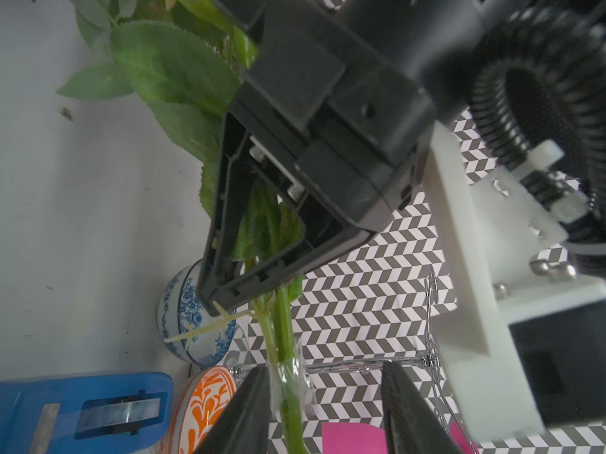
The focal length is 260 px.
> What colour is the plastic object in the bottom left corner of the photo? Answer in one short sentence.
The plastic object is blue.
> How much does the wrist need to advance for the fingertips to be even with the spot near x=74, y=407? (Unit: millimeters)
52 millimeters
> For the gripper to line up with the spot near x=74, y=407, what vertical move in the gripper's frame is needed? (Unit: millimeters)
down by 104 millimeters
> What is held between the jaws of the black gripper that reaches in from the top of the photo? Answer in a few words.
Leafy green plant stems
> How far apart sideways are the gripper tips and the spot near x=74, y=407, and in what direction? (Unit: millimeters)
left by 169 millimeters
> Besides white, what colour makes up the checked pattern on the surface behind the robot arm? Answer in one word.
Black
